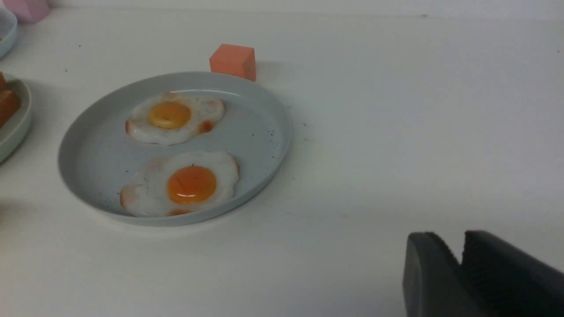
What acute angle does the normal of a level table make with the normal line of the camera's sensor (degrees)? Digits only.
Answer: 47
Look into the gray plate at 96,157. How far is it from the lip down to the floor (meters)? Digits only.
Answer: 0.016
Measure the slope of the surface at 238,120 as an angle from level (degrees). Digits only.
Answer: 1
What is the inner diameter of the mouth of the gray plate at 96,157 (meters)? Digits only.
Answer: 0.173
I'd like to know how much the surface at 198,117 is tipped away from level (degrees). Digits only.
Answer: 5
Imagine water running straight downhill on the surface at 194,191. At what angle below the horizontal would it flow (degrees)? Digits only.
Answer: 14
